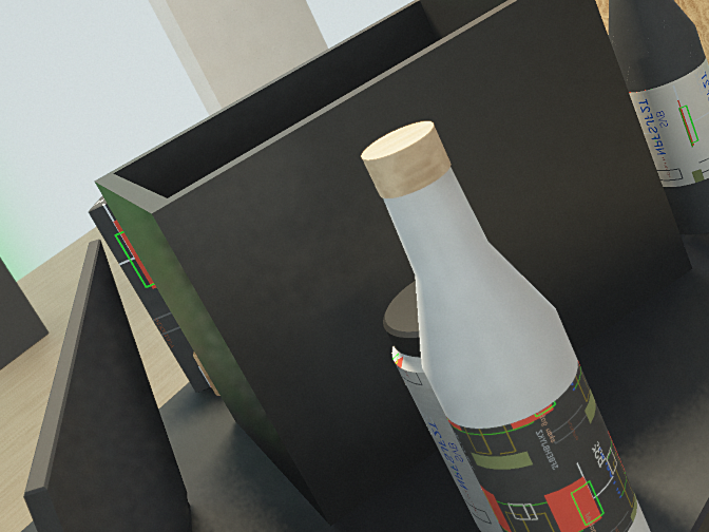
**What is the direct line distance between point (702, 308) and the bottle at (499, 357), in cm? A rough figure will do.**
Roughly 29 cm.

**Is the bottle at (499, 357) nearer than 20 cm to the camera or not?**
No

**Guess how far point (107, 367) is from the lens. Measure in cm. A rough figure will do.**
Estimated at 49 cm.

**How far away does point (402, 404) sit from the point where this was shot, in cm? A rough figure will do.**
Estimated at 58 cm.

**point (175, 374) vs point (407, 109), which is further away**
point (175, 374)

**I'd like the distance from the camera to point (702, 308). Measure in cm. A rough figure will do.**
Roughly 60 cm.

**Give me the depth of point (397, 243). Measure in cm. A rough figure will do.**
Somewhere near 56 cm.

